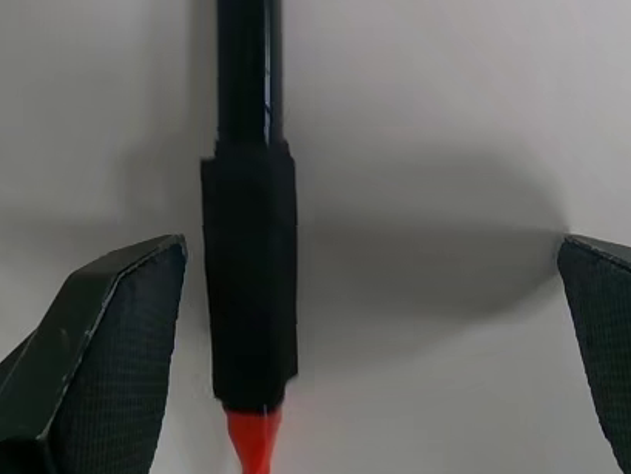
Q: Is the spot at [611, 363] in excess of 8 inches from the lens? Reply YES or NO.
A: NO
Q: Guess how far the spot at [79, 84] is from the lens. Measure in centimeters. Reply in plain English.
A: Along the camera's viewing axis, the spot at [79, 84] is 9.7 centimeters out.
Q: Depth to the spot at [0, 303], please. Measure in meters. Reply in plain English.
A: The camera is separated from the spot at [0, 303] by 0.110 meters.
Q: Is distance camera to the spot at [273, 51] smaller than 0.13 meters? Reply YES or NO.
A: YES
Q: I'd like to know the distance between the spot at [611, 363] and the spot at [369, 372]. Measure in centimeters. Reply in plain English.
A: A straight line from the spot at [611, 363] to the spot at [369, 372] would be 3.9 centimeters long.
